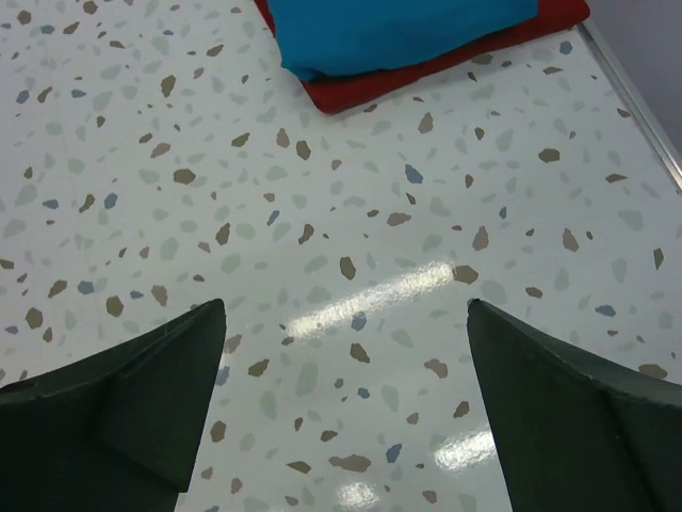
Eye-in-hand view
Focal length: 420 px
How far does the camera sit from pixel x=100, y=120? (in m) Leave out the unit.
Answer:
0.405
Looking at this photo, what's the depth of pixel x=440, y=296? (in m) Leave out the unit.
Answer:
0.346
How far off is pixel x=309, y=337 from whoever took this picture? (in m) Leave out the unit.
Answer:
0.343
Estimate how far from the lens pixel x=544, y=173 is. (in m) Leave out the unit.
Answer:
0.369
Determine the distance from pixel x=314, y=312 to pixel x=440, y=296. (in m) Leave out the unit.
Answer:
0.105
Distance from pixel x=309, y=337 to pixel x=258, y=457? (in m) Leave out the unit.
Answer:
0.099
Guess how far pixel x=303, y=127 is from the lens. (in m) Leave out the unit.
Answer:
0.392
